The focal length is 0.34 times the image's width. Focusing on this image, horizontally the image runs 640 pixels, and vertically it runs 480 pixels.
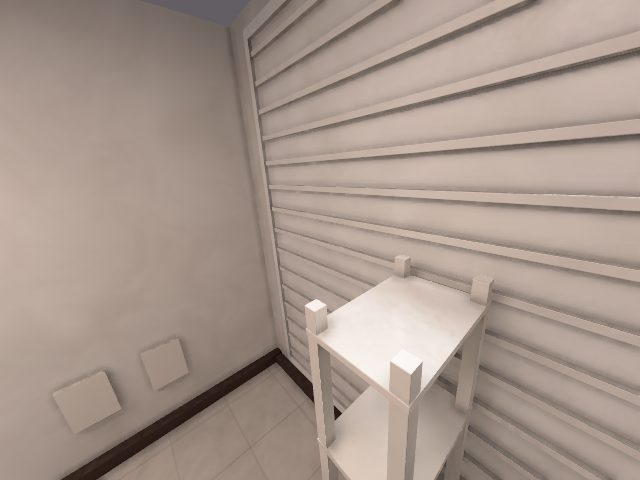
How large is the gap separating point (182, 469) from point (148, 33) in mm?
2337

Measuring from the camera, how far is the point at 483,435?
2.555ft

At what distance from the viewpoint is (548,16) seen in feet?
1.50

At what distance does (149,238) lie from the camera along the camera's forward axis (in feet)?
4.36

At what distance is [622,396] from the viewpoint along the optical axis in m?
0.50

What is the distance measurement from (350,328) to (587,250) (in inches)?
20.74

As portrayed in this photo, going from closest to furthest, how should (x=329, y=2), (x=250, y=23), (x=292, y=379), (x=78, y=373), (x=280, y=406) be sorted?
(x=329, y=2) < (x=250, y=23) < (x=78, y=373) < (x=280, y=406) < (x=292, y=379)

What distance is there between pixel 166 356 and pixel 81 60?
1590 millimetres

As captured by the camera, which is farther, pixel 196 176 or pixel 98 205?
pixel 196 176

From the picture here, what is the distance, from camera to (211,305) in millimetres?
1635

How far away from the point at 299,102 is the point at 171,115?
76.4cm

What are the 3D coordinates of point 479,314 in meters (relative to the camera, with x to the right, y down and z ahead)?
(0.373, 0.174, 0.551)

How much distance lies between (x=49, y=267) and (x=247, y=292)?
1.03 metres

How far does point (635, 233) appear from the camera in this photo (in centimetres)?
44.4

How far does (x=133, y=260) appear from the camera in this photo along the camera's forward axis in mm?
1301

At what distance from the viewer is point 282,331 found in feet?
6.36

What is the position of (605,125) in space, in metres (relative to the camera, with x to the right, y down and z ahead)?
(0.516, -0.207, 0.426)

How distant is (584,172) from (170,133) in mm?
1652

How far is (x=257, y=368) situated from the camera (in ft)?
6.27

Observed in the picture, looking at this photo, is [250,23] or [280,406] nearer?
[250,23]

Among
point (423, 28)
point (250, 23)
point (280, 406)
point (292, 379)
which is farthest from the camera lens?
point (292, 379)

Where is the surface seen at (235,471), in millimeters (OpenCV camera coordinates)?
(-472, 1293, 1316)

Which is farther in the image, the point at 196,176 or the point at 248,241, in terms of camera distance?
the point at 248,241
